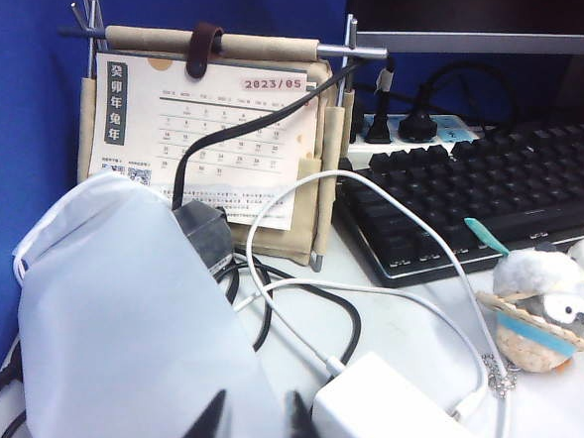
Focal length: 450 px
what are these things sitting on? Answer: a white desk
Check the photo: how much farther is the point at (532, 189) than the point at (161, 360)? Answer: About 16.8 cm
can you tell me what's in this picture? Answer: a cluttered desk with a standing calendar, a pale face mask, tangled cables, a white power adapter, a keyboard and a small plush toy.
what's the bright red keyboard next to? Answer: the keyboard is black, not red
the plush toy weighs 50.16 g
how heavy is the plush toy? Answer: the plush toy weighs 50.16 g.
Report the depth value at the point at (69, 113). Answer: About 38.6 cm
At what distance from the camera does the white charger at (389, 415) appear? Answer: About 20.6 cm
